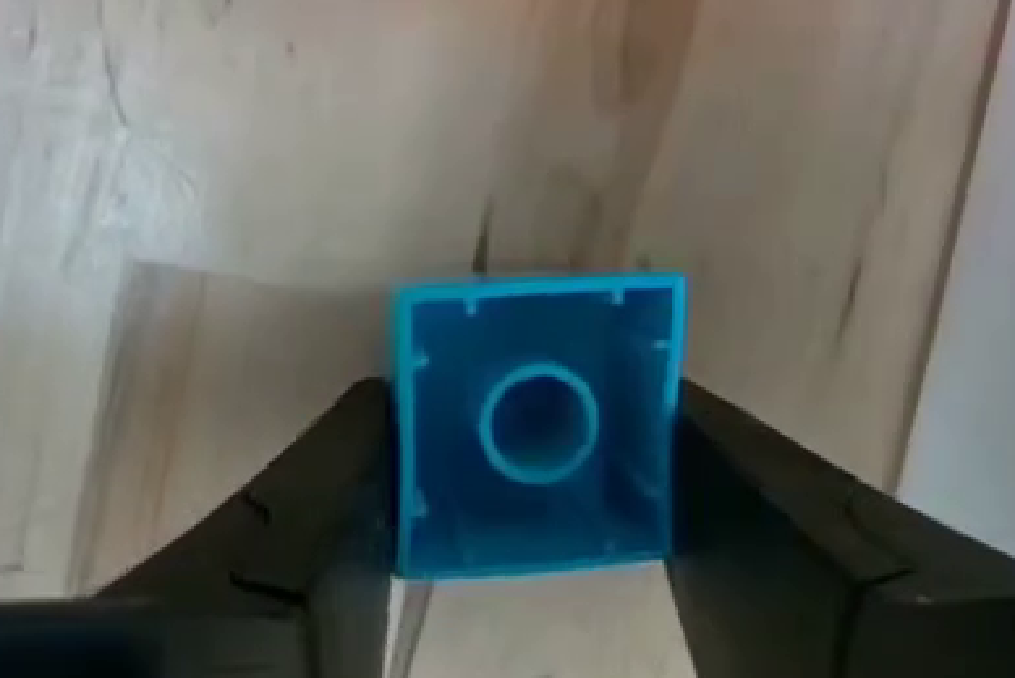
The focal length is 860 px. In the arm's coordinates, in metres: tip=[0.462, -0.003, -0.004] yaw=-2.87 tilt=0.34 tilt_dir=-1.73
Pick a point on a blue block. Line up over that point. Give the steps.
Blue block: pixel (537, 425)
Spot straight below the gripper: (541, 429)
Error right in the picture ≈ -0.002 m
Error up in the picture ≈ 0.003 m
Picture right, in the arm's axes = (cos(yaw), sin(yaw)) = (cos(-2.87), sin(-2.87)) = (-0.963, -0.268)
Picture up, in the arm's axes = (-sin(yaw), cos(yaw)) = (0.268, -0.963)
Move = error right × picture right + error up × picture up = -0.002 × (-0.963, -0.268) + 0.003 × (0.268, -0.963) = (0.003, -0.002) m
Target = tip + move = (0.462, -0.003) + (0.003, -0.002) = (0.465, -0.005) m
Distance to move = √(0.003² + (-0.002)²) = 0.004 m
Already lined up (within 0.02 m)? 0.004 < 0.02, so yes
